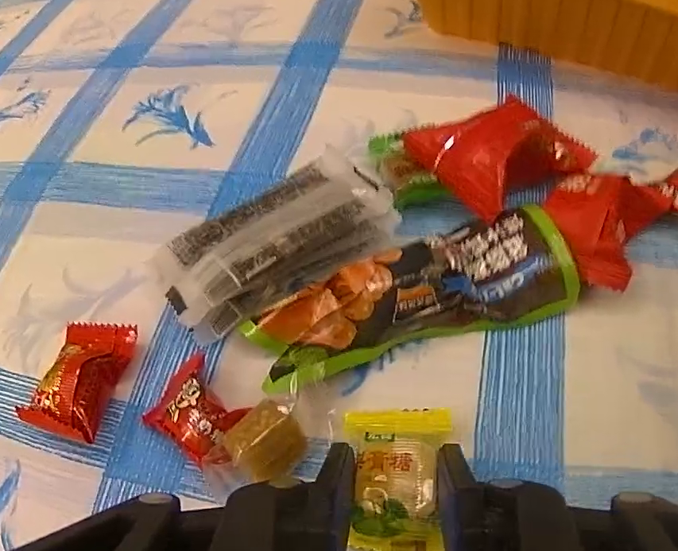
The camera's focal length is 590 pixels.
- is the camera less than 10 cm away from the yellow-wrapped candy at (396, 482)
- No
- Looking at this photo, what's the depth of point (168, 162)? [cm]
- 27.0 cm from the camera.
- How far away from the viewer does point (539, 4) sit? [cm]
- Estimated at 27.0 cm.
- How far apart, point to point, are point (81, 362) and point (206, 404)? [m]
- approx 0.049 m
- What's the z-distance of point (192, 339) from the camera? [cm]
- Depth: 20.9 cm.
